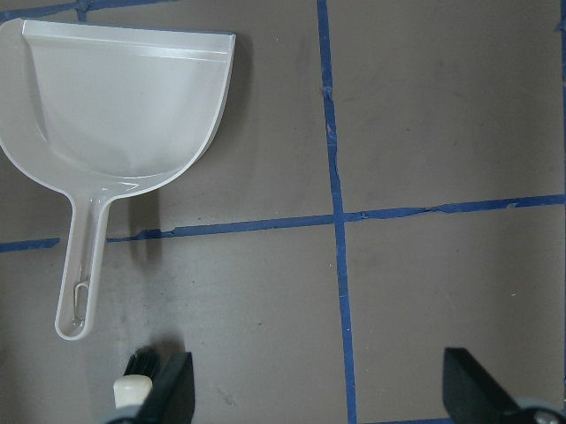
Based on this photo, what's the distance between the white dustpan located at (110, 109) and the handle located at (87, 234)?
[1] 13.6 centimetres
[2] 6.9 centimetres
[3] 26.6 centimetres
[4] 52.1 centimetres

[1]

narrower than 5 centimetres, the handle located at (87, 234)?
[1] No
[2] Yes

[2]

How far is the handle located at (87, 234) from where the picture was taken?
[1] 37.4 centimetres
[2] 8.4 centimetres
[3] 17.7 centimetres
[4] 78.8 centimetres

[1]

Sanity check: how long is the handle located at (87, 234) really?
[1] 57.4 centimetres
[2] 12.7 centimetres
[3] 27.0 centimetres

[2]

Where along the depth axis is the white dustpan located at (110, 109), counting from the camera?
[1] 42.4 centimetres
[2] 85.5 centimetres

[1]

